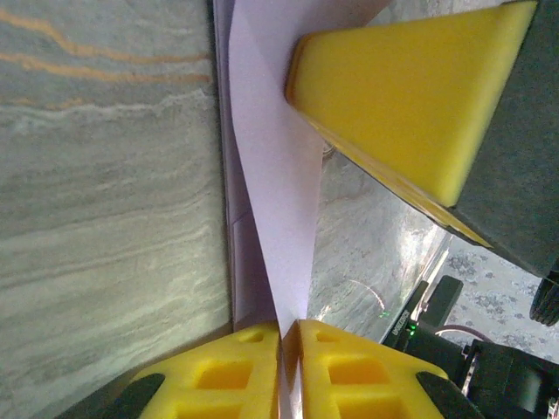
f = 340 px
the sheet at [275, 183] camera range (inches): 3.2
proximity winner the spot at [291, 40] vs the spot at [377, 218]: spot at [291, 40]
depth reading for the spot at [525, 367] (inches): 12.0
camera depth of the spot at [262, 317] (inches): 4.0
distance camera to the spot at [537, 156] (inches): 2.4
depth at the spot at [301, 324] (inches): 3.4
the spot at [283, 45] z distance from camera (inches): 2.8
